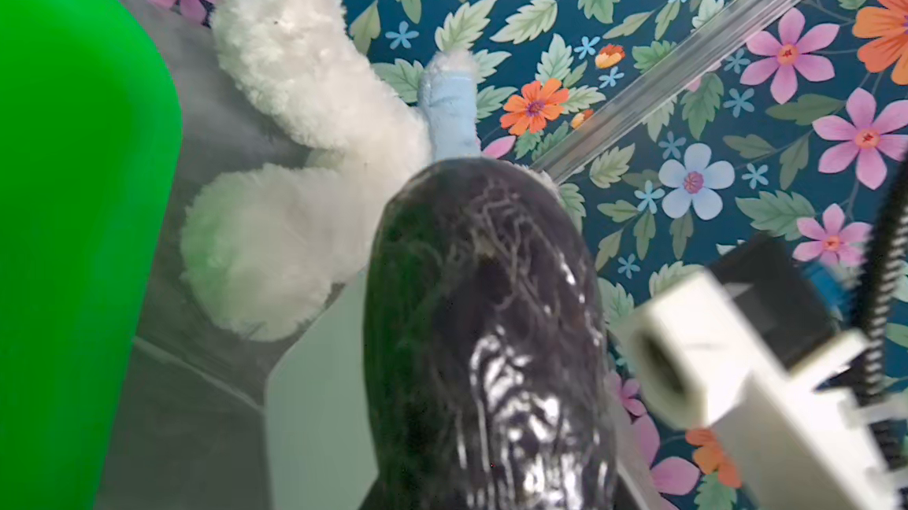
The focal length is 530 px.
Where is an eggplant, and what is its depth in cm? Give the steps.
Location: (489, 379)
Opposite edges: (369, 424), (606, 409)
Size in the image = sqrt((606 - 369)^2 + (424 - 409)^2) = 237 px
Real size ≈ 3.4 cm
Depth = focal length * real size / size in the image = 530 * 3.4 / 237 = 7.6 cm
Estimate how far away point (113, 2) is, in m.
0.197
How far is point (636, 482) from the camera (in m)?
0.518
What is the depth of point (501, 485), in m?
0.067
